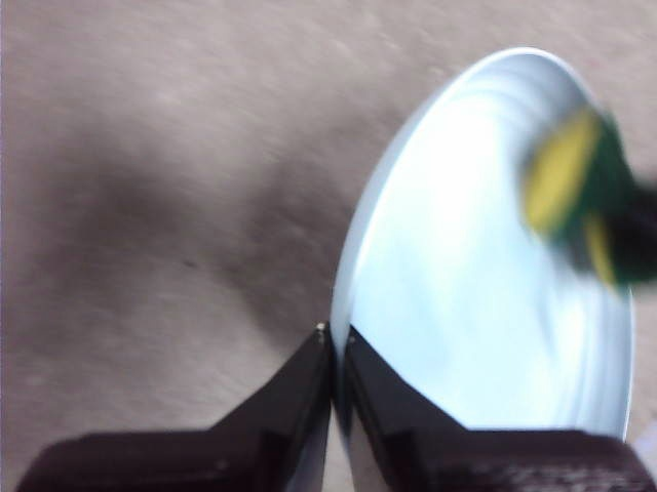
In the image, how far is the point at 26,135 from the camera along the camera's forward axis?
0.258 meters

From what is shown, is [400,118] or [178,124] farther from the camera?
[400,118]

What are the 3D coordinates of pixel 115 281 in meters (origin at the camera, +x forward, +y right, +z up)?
(0.249, -0.117, -0.018)

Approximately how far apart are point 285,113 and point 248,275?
0.376 ft

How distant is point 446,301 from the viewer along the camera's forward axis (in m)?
0.165

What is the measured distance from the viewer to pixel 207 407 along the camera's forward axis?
9.59 inches

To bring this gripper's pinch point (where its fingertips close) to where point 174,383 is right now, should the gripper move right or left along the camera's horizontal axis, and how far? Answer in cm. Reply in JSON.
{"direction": "left", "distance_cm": 8.4}

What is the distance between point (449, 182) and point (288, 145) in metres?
0.165

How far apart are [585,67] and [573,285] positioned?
0.298 metres

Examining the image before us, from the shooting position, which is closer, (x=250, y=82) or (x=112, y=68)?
(x=112, y=68)

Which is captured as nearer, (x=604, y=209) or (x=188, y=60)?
(x=604, y=209)

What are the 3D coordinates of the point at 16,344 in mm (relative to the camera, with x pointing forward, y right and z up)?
(228, -155, -48)

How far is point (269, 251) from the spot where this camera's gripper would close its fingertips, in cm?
15.4

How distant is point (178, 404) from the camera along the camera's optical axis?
0.240 m

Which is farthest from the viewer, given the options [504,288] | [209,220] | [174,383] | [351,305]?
[209,220]

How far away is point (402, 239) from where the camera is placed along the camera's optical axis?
0.495ft

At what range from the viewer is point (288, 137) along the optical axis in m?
0.306

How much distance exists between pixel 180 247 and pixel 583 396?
21.4 cm

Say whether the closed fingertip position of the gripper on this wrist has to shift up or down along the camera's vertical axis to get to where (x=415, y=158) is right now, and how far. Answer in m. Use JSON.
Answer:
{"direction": "up", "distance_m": 0.055}

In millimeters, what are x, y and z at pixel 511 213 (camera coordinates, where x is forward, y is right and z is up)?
(183, 69, 13)

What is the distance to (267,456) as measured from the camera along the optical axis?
60mm

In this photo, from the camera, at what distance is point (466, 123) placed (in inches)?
6.29

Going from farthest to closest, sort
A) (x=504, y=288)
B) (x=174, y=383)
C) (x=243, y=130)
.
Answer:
(x=243, y=130)
(x=174, y=383)
(x=504, y=288)

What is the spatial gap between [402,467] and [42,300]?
9.24 inches

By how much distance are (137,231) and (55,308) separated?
5.5cm

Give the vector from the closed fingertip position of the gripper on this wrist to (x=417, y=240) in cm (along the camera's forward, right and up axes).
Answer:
(2.2, 2.7, 2.9)

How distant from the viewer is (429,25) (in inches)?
14.70
